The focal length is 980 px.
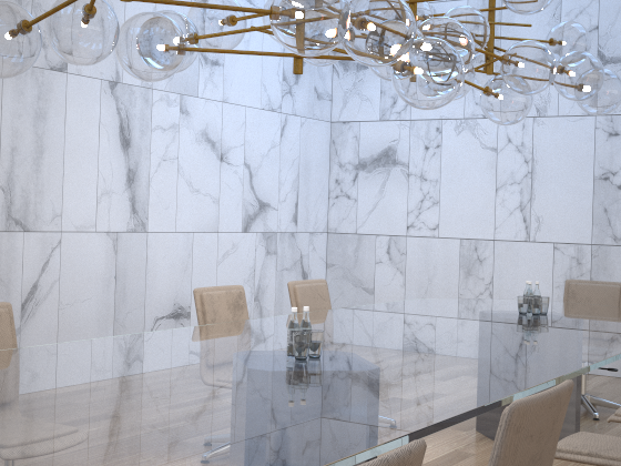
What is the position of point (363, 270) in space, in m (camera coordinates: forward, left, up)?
(10.86, -0.58, -0.41)

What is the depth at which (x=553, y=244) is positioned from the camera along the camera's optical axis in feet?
31.9

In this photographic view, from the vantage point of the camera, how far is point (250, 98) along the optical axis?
9.76m

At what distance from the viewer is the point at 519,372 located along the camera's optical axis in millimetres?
4051

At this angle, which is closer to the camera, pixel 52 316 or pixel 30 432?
pixel 30 432

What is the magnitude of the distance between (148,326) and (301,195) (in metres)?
2.68

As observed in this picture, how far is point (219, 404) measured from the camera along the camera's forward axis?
3176mm

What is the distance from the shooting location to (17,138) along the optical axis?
24.0 feet

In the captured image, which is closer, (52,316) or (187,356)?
(187,356)

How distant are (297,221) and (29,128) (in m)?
3.80

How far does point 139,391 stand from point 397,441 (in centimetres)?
102

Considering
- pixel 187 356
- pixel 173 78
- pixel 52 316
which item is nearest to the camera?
pixel 187 356

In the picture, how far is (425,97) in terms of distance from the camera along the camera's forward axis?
12.2ft

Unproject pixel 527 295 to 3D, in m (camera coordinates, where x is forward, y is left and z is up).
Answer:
(6.65, -1.46, -0.42)

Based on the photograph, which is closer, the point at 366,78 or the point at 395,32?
the point at 395,32

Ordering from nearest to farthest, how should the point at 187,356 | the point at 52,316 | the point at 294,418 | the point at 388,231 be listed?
the point at 294,418, the point at 187,356, the point at 52,316, the point at 388,231

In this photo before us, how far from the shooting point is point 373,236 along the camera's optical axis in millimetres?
10798

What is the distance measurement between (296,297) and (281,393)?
3.27m

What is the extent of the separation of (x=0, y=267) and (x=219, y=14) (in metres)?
3.56

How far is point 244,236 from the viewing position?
9783mm

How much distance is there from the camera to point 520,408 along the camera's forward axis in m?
2.53

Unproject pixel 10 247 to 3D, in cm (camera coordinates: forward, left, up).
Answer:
(732, 223, -11)

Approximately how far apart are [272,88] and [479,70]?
439 centimetres
